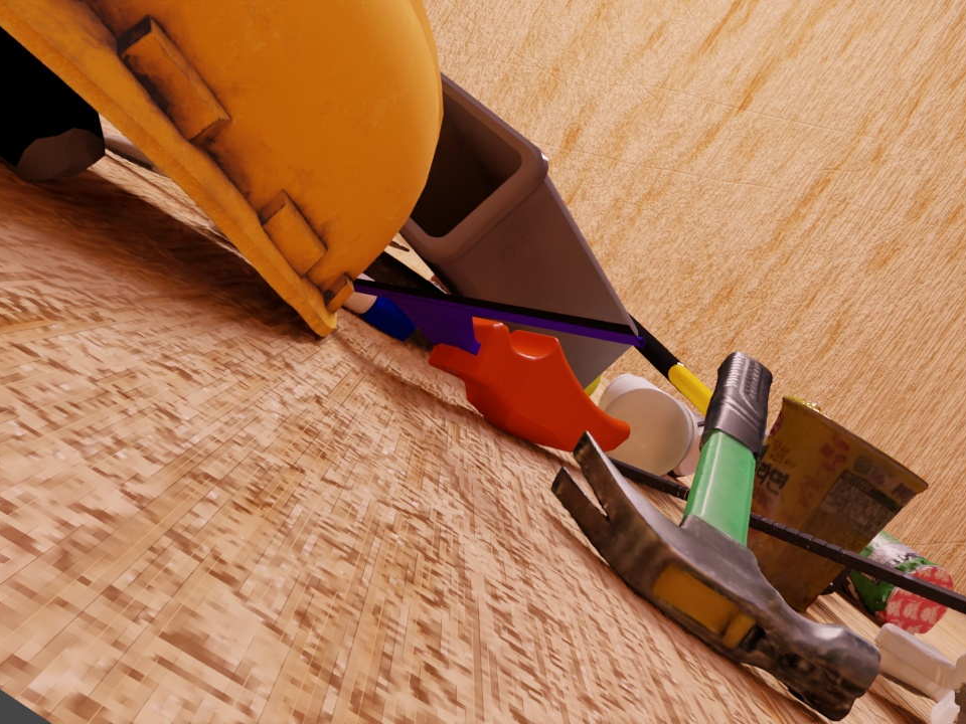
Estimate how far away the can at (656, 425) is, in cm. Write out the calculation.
Opposite edges: (616, 377), (691, 474)
Real span parallel to the image plane ≈ 12.4 cm
Span in the image = √((691 − 616)² + (474 − 377)²) = 123 px
Focal length ≈ 920 px
Depth = focal length × real span / span in the image = 920 × 12.4 / 123 = 92.7 cm
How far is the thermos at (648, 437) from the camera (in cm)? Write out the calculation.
Opposite edges: (605, 411), (690, 412)
Real span parallel to the image plane ≈ 7.0 cm
Span in the image = √((690 − 605)² + (412 − 411)²) = 85 px
Depth = focal length × real span / span in the image = 920 × 7.0 / 85 = 75.8 cm
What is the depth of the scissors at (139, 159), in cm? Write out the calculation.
Opposite edges: (104, 141), (407, 251)
Real span parallel to the image plane ≈ 20.4 cm
Span in the image = √((407 − 104)² + (251 − 141)²) = 322 px
Depth = focal length × real span / span in the image = 920 × 20.4 / 322 = 58.3 cm
